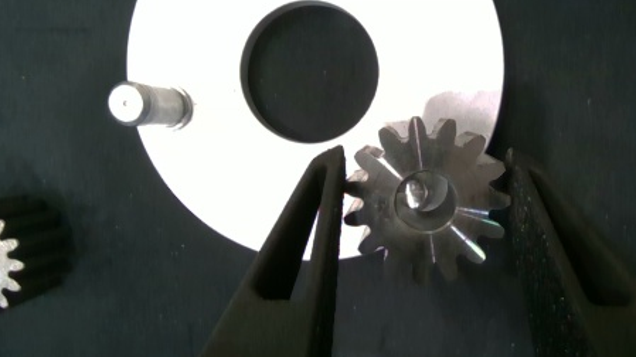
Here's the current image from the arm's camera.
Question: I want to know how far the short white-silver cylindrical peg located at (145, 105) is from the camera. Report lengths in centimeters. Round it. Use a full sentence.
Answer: From the viewpoint of this photo, the short white-silver cylindrical peg located at (145, 105) is 15 cm away.

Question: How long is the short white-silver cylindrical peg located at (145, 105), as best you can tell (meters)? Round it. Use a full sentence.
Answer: The actual length of the short white-silver cylindrical peg located at (145, 105) is close to 0.03 m.

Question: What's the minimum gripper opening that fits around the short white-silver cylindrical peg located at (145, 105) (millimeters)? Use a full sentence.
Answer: The short white-silver cylindrical peg located at (145, 105) is roughly 12 mm across.

